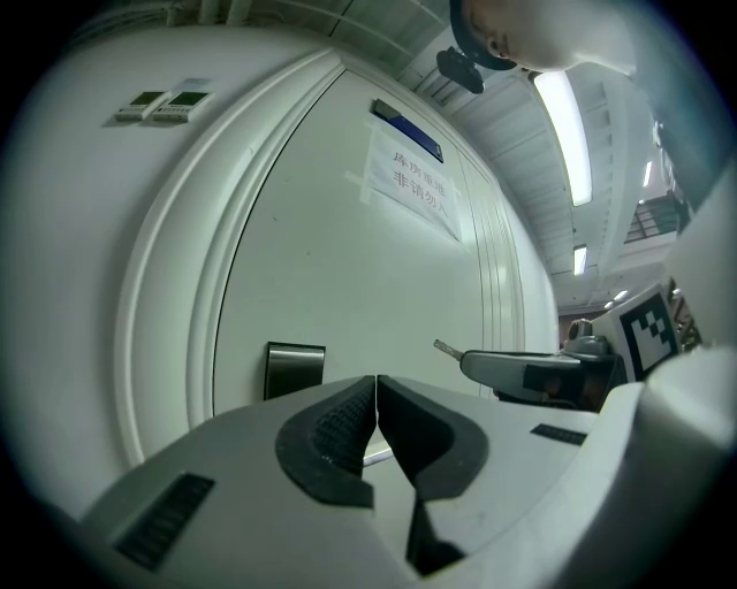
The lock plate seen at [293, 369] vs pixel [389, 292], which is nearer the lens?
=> the lock plate seen at [293, 369]
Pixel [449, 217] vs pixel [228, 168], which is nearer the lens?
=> pixel [228, 168]
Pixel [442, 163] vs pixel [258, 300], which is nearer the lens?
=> pixel [258, 300]
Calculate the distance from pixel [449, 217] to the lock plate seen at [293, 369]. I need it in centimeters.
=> 49.4 centimetres
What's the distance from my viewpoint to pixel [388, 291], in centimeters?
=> 28.1 centimetres
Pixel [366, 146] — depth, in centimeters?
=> 31.1 centimetres
